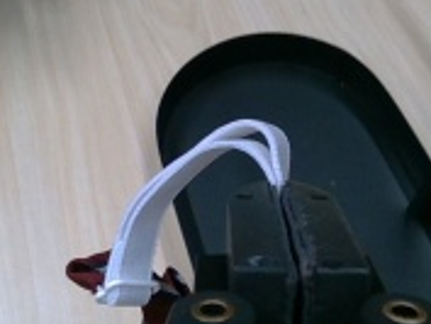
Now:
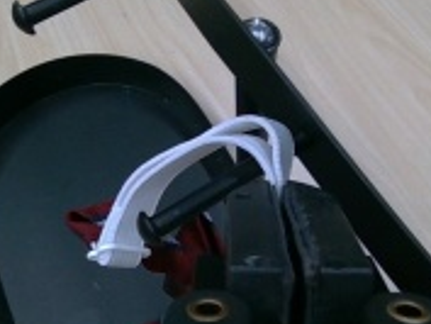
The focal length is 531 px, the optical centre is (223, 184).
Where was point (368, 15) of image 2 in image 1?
out of view
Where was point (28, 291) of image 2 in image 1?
[215, 220]
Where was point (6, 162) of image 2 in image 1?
[199, 113]
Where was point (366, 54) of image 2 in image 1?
out of view
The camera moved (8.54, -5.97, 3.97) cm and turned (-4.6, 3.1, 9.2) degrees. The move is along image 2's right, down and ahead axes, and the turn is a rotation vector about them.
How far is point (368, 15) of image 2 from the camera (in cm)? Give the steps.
Match in image 1: out of view, so can't triangulate
Estimated depth ≈ 36.9 cm
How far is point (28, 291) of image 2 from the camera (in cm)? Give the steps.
Match in image 1: (215, 220)
Lens distortion: small
Corrected for the turn = (215, 220) rotated by (4.6, -3.1, -9.2) degrees = (189, 181)
Parallax in x = 189 - 28 = 161 px
Pixels from centre = 189 - 223 = -34 px
Depth = (focal length · move right - pixels from centre · move ahead) / parallax = (531 · 8.54 - (-34) · 3.97) / 161 = (4534.74 - (-134.98)) / 161 = 4669.72 / 161 = 29.0 cm
